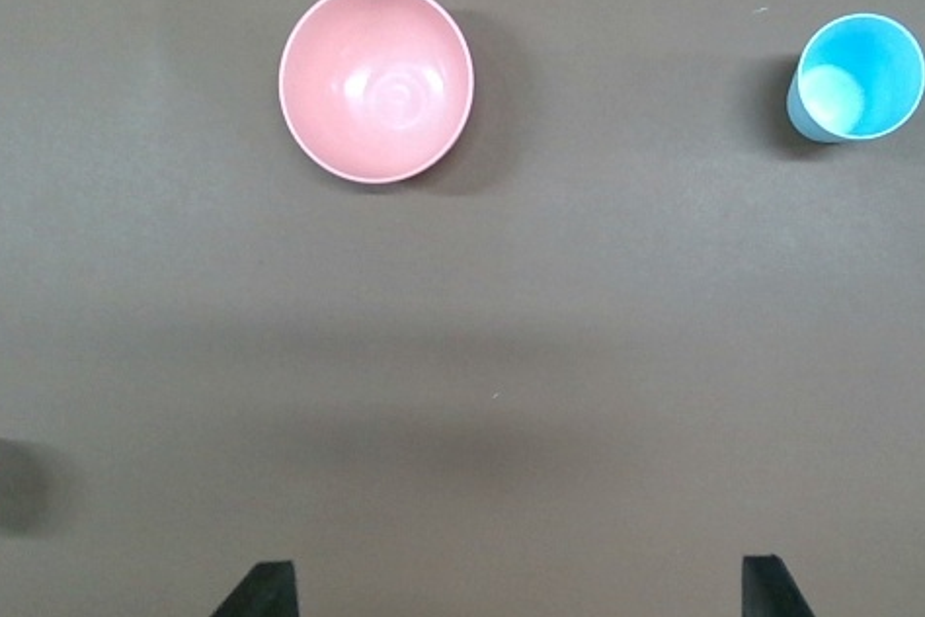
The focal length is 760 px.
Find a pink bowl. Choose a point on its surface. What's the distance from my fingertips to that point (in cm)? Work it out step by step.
Where the fingertips would meet: at (522, 567), depth ≈ 16.4 cm
Pink bowl: at (375, 82), depth ≈ 54.3 cm
Forward = object depth - fingertip depth = 54.3 - 16.4 = 37.9 cm
Right of the fingertips ≈ -13.1 cm
Down from the fingertips ≈ -21.0 cm
Total distance = √(forward² + right² + down²) = √(37.9² + (-13.1)² + (-21.0)²) = 45.3 cm
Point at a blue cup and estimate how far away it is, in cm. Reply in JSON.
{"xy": [861, 79], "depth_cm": 52.0}
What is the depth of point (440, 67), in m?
0.53
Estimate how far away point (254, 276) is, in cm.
57.3
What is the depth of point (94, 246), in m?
0.58
